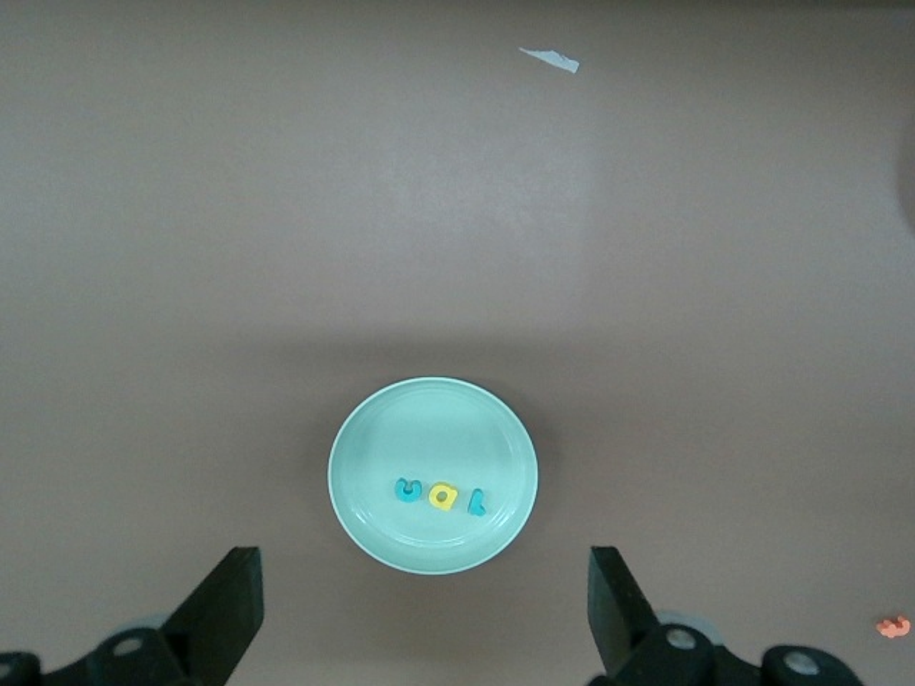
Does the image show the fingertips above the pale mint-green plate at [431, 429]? No
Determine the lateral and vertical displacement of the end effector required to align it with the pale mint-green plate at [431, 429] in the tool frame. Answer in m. Left by 0.020 m, down by 0.048 m
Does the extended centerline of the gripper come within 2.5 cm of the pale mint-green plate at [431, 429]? No
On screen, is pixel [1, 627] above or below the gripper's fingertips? Below
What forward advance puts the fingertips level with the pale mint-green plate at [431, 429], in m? About 0.370 m
